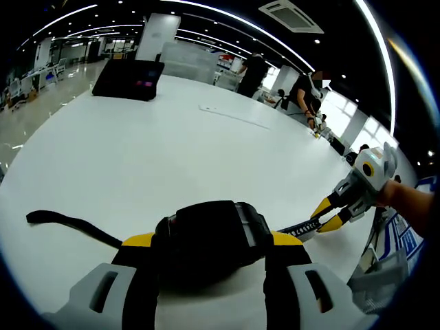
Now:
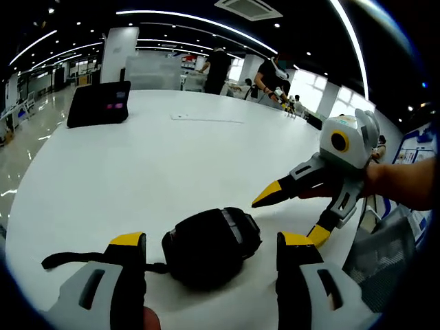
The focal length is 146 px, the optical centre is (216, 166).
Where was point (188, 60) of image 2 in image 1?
[225, 59]
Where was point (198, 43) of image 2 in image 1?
[237, 44]
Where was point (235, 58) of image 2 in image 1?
[271, 66]
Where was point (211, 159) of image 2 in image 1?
[232, 157]
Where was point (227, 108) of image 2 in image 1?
[256, 112]
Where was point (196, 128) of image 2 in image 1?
[223, 124]
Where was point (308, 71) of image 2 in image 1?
[340, 94]
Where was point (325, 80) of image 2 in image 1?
[355, 106]
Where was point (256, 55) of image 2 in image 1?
[292, 67]
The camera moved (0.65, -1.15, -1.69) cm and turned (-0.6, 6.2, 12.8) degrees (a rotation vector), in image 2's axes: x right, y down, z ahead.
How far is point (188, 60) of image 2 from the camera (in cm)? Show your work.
Match in image 1: (225, 59)
Lens distortion: too large to triangulate
Estimated depth: about 506.5 cm
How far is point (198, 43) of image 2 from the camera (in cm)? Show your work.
Match in image 1: (237, 44)
Lens distortion: too large to triangulate
Estimated depth: about 427.7 cm
